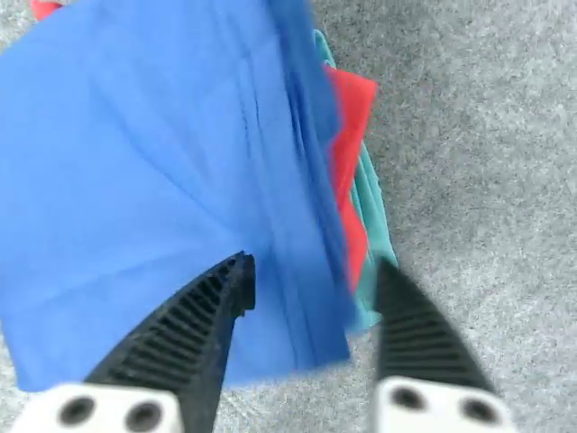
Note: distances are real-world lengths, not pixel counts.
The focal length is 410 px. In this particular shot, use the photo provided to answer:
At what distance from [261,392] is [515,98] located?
22.0cm

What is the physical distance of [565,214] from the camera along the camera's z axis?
0.718ft

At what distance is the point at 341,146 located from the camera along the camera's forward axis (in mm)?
164

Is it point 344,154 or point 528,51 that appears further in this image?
point 528,51

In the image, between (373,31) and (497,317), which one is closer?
(373,31)

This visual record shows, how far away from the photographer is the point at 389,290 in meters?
0.115

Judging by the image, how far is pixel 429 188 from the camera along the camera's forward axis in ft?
0.722

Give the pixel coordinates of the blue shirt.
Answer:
(154,179)

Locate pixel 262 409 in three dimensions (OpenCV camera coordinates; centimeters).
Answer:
(-1.3, 12.6, 26.1)

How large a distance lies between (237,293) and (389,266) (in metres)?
0.047

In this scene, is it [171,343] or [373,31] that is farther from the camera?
[373,31]

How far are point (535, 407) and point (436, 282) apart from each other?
0.105m

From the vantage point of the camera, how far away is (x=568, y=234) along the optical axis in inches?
8.72

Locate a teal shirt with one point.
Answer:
(370, 226)

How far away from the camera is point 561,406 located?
24.9 centimetres

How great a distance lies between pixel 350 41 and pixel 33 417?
19.6cm

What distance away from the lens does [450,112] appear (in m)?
0.210

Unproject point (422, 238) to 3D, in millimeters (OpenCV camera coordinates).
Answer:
(77, 15, 227)

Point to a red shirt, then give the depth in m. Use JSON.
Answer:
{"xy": [346, 135], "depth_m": 0.164}

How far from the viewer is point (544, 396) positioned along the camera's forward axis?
24.8 centimetres
